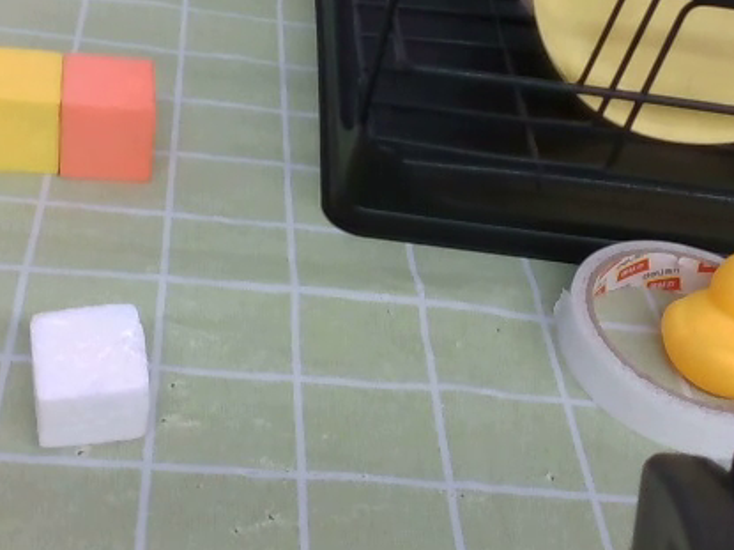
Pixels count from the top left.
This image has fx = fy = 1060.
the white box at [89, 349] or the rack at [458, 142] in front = white box
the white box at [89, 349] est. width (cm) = 3.3
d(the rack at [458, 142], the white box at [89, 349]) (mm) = 190
